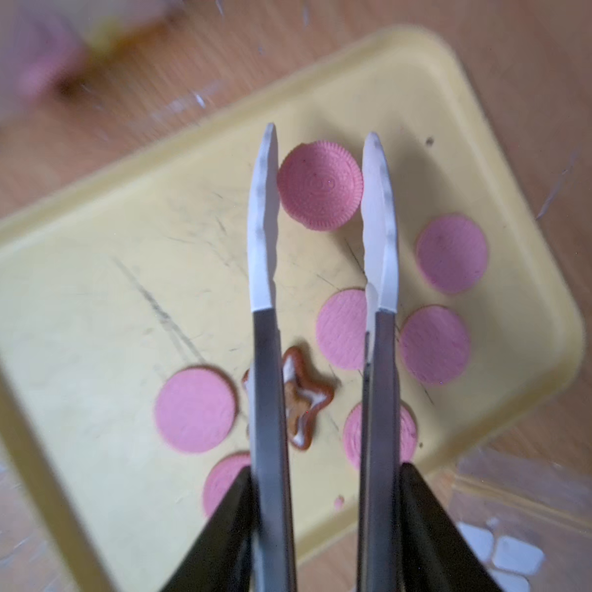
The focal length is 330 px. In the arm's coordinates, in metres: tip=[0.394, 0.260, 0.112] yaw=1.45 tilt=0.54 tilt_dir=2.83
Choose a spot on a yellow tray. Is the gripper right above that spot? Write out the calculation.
Yellow tray: at (68, 352)
Where the gripper would land: (303, 408)
Gap right in the picture ≈ -0.127 m
Gap up in the picture ≈ 0.026 m
Picture right, in the arm's axes = (cos(yaw), sin(yaw)) = (cos(1.45), sin(1.45)) = (0.121, 0.993)
Picture up, in the arm's axes = (-sin(yaw), cos(yaw)) = (-0.993, 0.121)
Move = gap right × picture right + gap up × picture up = -0.127 × (0.121, 0.993) + 0.026 × (-0.993, 0.121) = (-0.041, -0.123) m
New position = tip + move = (0.394, 0.260) + (-0.041, -0.123) = (0.353, 0.137) m
Length of the move = √((-0.041)² + (-0.123)²) = 0.130 m
Lined up (within 0.02 m)? 0.130 ≥ 0.02, so no
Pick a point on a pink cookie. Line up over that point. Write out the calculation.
Pink cookie: at (318, 175)
Where the gripper would land: (303, 408)
Gap right in the picture ≈ 0.002 m
Gap up in the picture ≈ 0.098 m
Picture right, in the arm's axes = (cos(yaw), sin(yaw)) = (cos(1.45), sin(1.45)) = (0.121, 0.993)
Picture up, in the arm's axes = (-sin(yaw), cos(yaw)) = (-0.993, 0.121)
Move = gap right × picture right + gap up × picture up = 0.002 × (0.121, 0.993) + 0.098 × (-0.993, 0.121) = (-0.097, 0.014) m
New position = tip + move = (0.394, 0.260) + (-0.097, 0.014) = (0.297, 0.274) m
Length of the move = √((-0.097)² + 0.014²) = 0.098 m
Lined up to begin with (within 0.02 m)? 0.098 ≥ 0.02, so no
